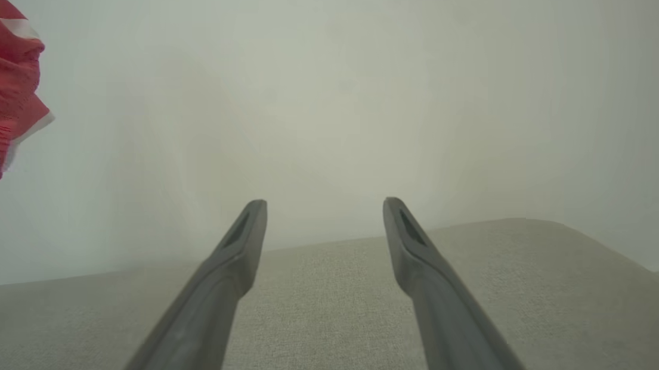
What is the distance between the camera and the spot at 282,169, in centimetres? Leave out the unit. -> 55.4
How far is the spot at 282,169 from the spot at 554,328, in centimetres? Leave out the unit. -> 45.3
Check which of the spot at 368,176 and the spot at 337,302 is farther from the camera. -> spot at 368,176
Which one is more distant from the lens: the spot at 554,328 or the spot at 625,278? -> spot at 625,278
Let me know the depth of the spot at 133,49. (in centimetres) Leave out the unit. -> 50.9
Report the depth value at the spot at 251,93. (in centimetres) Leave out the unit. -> 52.2
